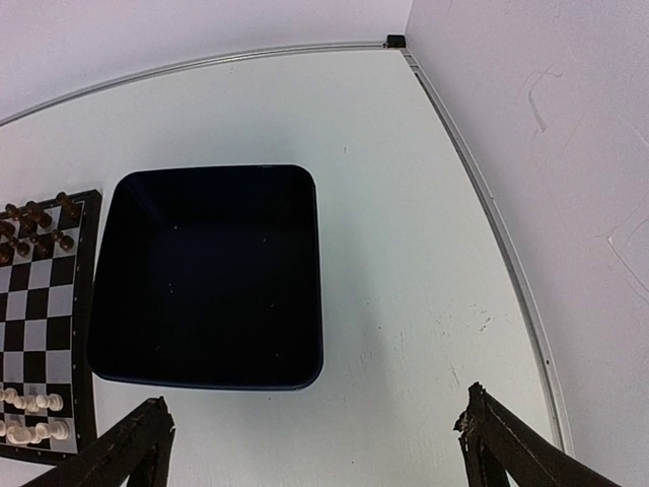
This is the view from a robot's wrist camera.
How far back from pixel (555, 168) is pixel (471, 115) along the optical axis in centimetres?

11.4

So how far is pixel (239, 89) from pixel (569, 453) in centimetres?

57.7

Tell me the distance between pixel (555, 168) and pixel (215, 130). I need it in centimetres.

36.9

How distant is pixel (471, 115) from pixel (199, 299) in centimetres?

37.5

Tell me the distance from the viewpoint to pixel (215, 130). I need it in centimetres.

38.5

